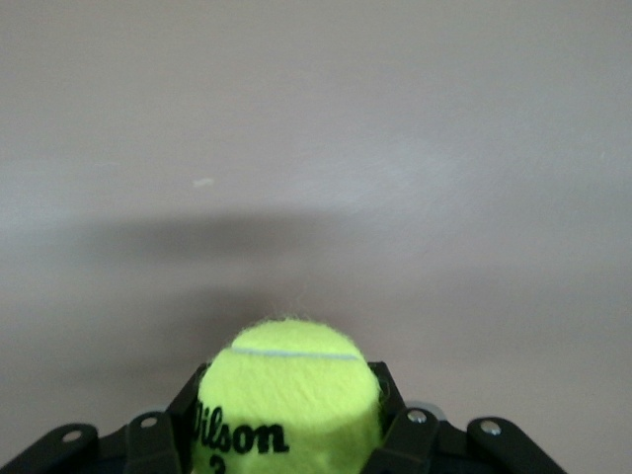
Q: Could you estimate how far the ball is from the camera? Don't guess: give unknown if it isn't shown.
A: 105 mm.
Q: What's the range from the camera to point (281, 268)?
A: 262 mm.
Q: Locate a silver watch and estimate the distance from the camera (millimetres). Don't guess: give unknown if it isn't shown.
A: unknown
